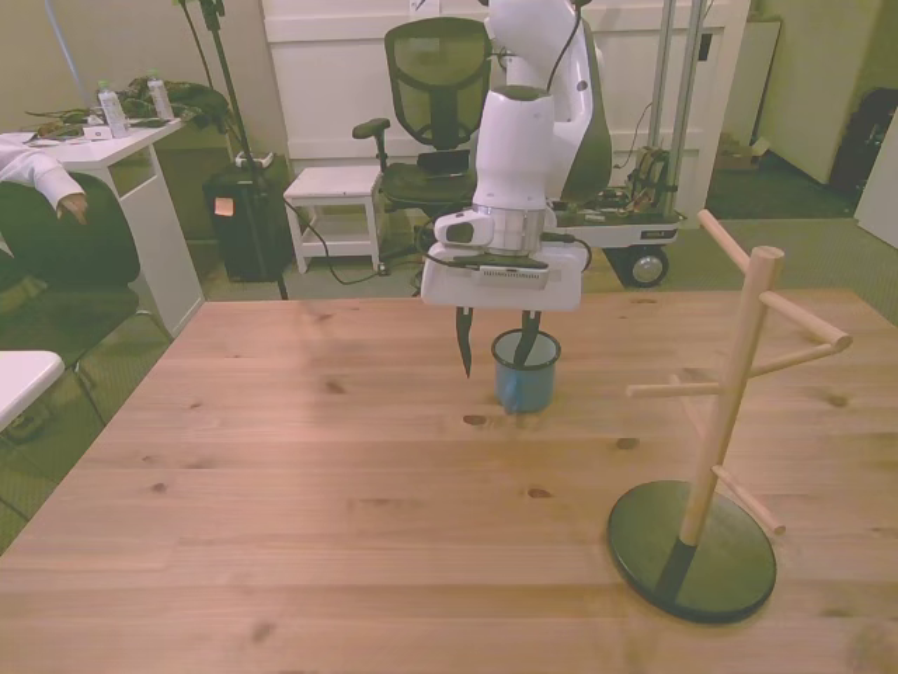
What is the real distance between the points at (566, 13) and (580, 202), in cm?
25.0
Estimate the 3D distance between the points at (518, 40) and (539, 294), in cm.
36.0
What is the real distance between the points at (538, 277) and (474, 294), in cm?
8.0
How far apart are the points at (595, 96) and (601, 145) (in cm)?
8.3
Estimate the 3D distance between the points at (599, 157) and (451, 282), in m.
0.236
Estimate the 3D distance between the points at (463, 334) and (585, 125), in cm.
30.3
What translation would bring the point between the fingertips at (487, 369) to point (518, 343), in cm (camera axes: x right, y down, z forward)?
3.8, -3.6, -2.3
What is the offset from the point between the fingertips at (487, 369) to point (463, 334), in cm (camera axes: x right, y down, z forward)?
-3.3, -4.7, -3.0
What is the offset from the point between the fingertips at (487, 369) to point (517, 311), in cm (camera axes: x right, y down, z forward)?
3.4, -7.7, -3.9
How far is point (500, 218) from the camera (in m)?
0.624
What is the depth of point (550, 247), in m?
0.676
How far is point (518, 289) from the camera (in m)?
0.679
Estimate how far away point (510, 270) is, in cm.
67.2
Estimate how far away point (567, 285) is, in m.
0.679
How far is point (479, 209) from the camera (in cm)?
63.7
